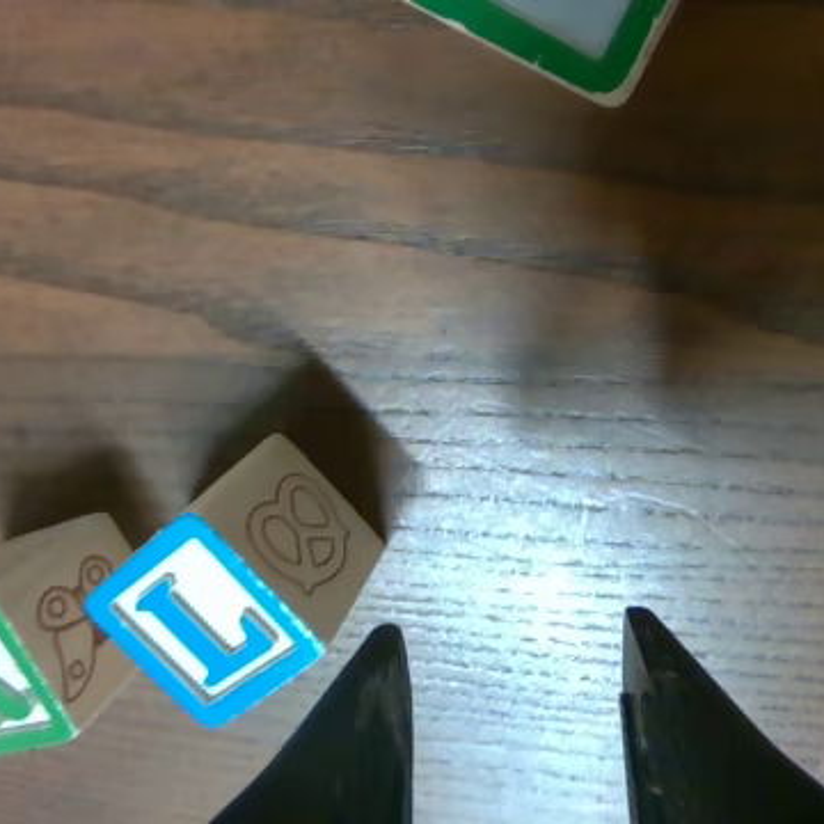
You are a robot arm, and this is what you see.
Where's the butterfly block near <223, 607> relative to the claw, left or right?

Left.

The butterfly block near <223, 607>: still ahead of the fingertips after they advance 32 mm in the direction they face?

No.

